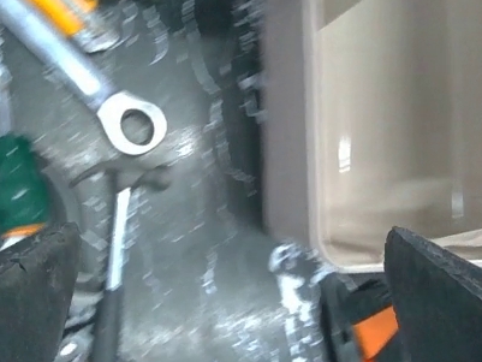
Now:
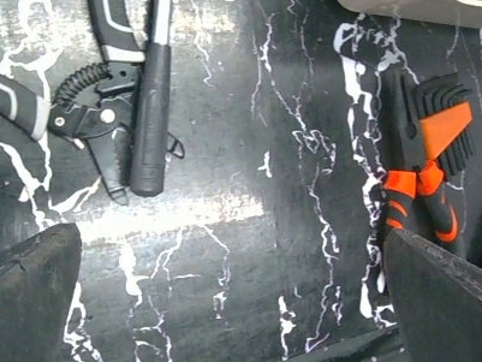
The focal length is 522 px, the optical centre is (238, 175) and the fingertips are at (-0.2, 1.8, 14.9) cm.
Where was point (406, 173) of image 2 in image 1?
out of view
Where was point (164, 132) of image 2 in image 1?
[116, 357]
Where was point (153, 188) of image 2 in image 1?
out of view
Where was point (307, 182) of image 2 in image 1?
out of view
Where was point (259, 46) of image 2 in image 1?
[200, 276]
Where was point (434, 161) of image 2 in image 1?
[370, 361]
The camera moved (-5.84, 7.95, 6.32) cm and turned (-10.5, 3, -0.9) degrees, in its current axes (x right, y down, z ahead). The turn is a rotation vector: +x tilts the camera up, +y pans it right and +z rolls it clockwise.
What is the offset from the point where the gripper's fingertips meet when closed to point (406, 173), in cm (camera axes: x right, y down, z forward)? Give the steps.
Match in image 1: out of view, so can't triangulate
Estimated depth ≈ 35.2 cm
Right of the camera = (x − centre x) × depth ÷ focal length = (406 − 238) × 35.2 ÷ 522 = 11.3 cm
Down from the camera = (y − centre y) × depth ÷ focal length = (173 − 175) × 35.2 ÷ 522 = -0.1 cm
From the fingertips = (right, down, depth) − fingertips = (11.3, -0.1, 35.2) − (-0.2, 1.8, 14.9) = (11.5, -1.9, 20.3) cm
Is that point where the fingertips would close? no
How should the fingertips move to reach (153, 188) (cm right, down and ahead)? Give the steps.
Match in image 1: out of view, so can't triangulate
Estimated depth ≈ 28.0 cm
Right of the camera = (x − centre x) × depth ÷ focal length = (153 − 238) × 28.0 ÷ 522 = -4.6 cm
Down from the camera = (y − centre y) × depth ÷ focal length = (188 − 175) × 28.0 ÷ 522 = 0.7 cm
From the fingertips = (right, down, depth) − fingertips = (-4.6, 0.7, 28.0) − (-0.2, 1.8, 14.9) = (-4.4, -1.1, 13.1) cm
Is that point where the fingertips would close? no
